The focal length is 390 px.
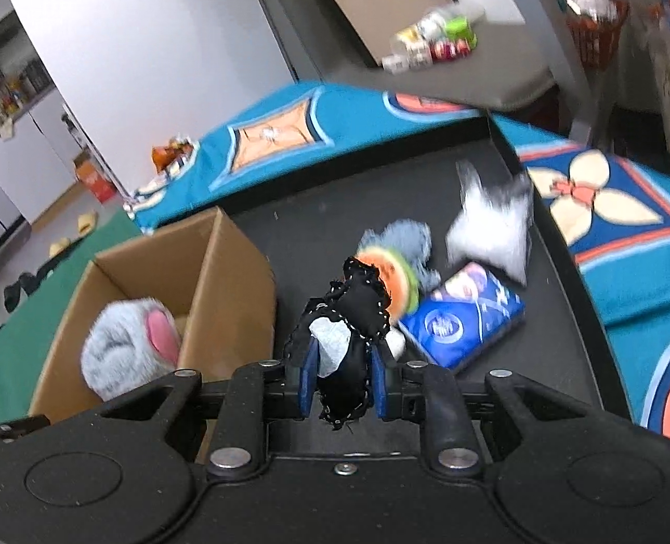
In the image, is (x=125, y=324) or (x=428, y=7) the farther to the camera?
(x=428, y=7)

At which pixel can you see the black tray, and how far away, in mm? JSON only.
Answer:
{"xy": [563, 326], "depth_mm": 227}

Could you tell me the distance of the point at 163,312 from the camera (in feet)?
0.97

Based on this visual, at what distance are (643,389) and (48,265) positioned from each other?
5.335ft

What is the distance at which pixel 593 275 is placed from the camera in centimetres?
23.9

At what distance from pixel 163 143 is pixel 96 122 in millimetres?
310

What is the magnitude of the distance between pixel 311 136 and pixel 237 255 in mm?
306

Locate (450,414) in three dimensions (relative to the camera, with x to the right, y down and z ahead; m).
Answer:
(0.023, 0.029, 0.072)

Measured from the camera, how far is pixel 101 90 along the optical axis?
1.19 m

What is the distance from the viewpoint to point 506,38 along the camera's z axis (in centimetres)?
63.3

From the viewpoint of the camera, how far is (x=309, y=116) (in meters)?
0.56

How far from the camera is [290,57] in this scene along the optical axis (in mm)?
1584

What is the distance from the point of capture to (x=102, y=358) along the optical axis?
25.3 cm

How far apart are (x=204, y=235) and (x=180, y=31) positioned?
4.766ft

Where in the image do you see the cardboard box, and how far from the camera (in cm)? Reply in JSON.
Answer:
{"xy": [230, 284], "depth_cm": 25.5}

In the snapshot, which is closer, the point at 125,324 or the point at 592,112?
the point at 125,324

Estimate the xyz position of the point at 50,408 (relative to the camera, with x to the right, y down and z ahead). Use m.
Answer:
(-0.223, 0.110, 0.229)

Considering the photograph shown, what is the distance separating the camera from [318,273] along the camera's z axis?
1.110ft

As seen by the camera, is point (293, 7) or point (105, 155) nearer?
point (293, 7)

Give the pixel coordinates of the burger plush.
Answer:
(389, 274)
